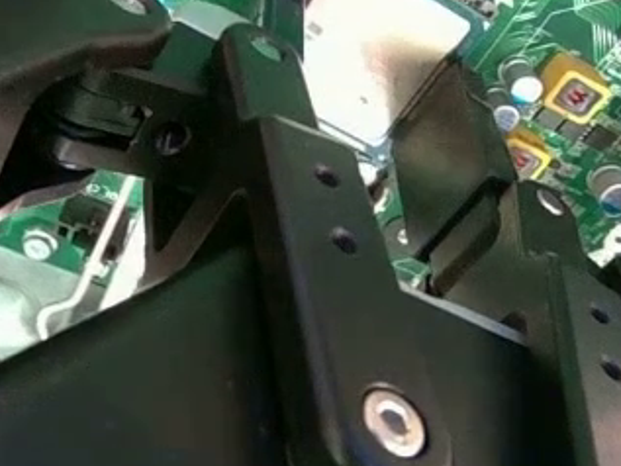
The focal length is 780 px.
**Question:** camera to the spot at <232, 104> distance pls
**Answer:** 102 mm

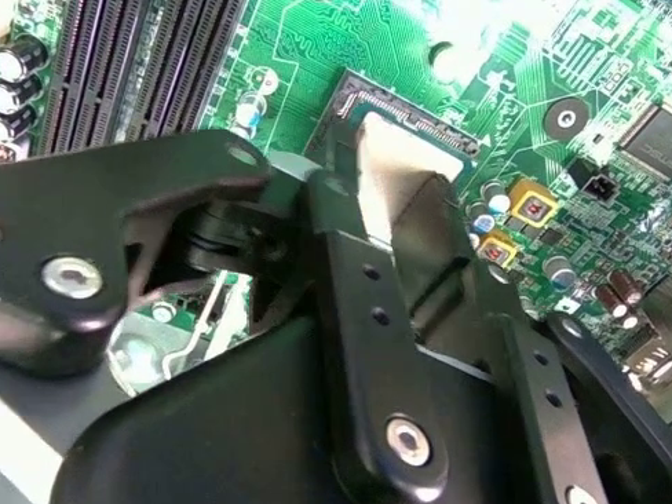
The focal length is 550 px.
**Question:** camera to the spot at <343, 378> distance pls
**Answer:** 74 mm

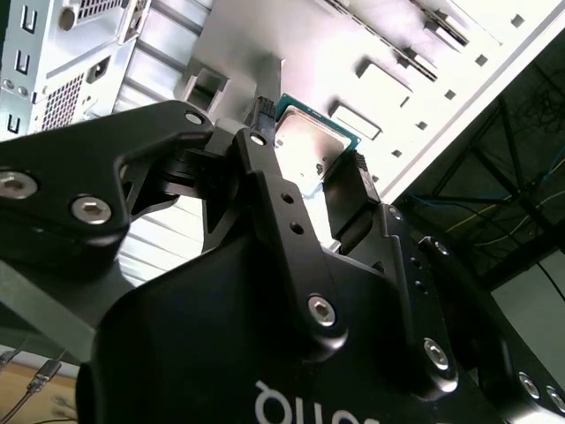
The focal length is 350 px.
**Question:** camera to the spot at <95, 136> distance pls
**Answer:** 80 mm

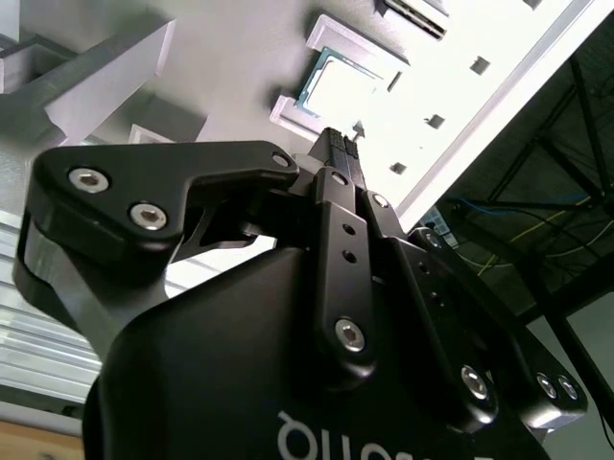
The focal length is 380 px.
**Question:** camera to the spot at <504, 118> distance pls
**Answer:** 243 mm

